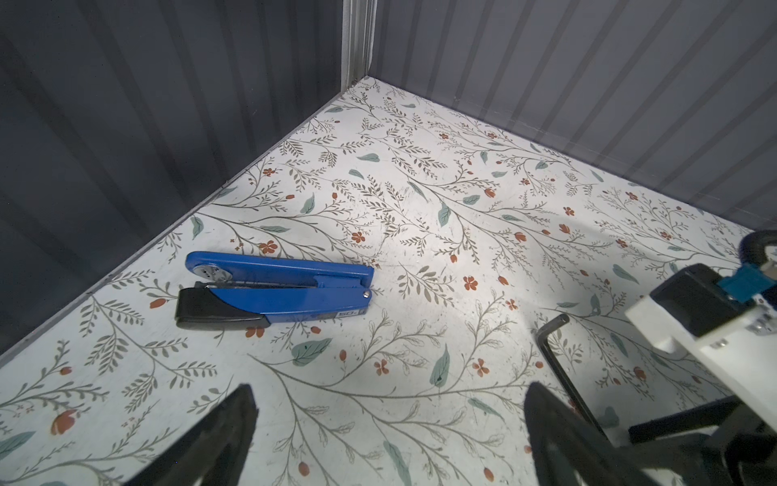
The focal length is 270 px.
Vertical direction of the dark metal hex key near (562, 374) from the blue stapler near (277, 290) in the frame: down
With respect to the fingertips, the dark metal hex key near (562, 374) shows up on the right side of the frame.
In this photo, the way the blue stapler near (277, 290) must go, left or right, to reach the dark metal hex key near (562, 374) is right.
